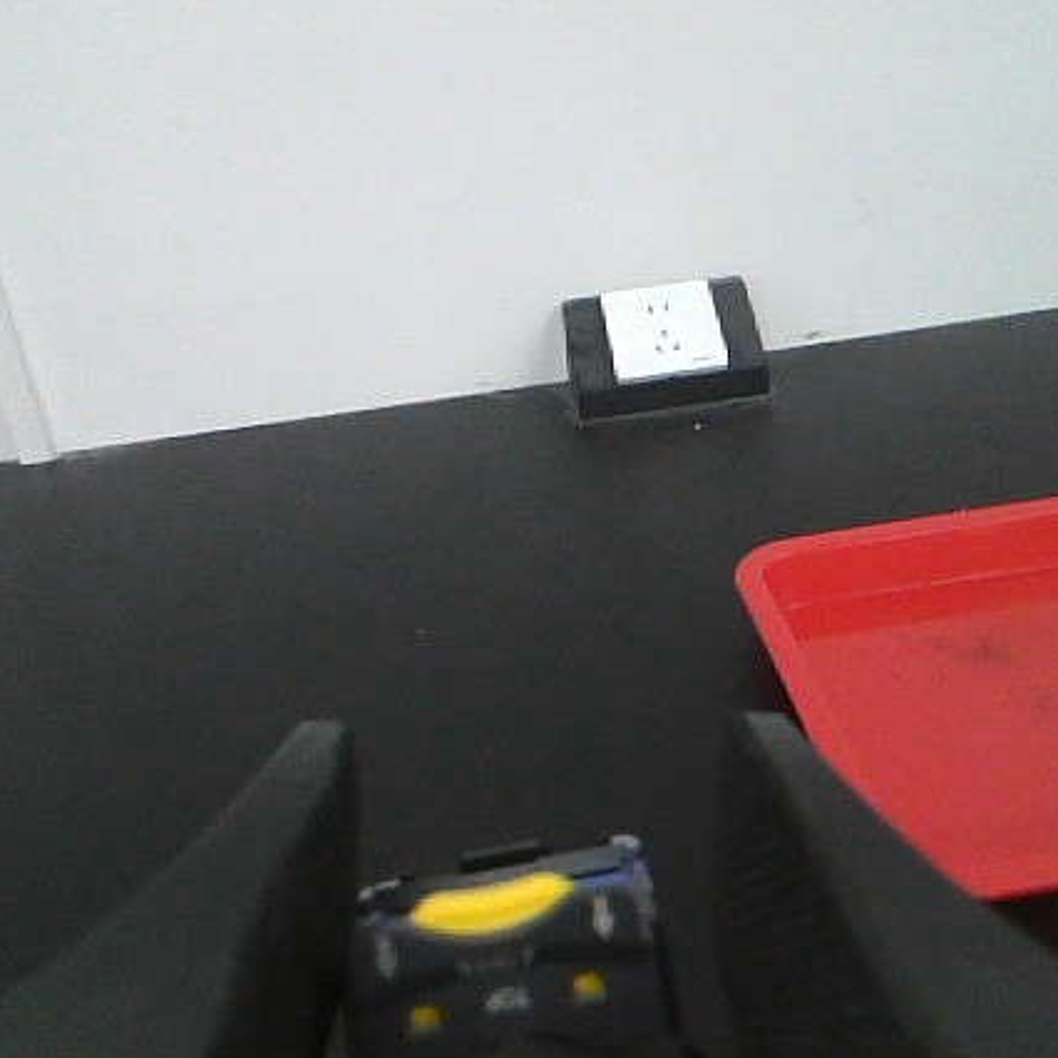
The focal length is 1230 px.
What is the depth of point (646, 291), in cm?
95.7
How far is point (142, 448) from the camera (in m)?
0.978
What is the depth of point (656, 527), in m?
0.761
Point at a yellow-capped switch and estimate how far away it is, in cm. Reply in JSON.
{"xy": [492, 907], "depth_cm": 10.4}
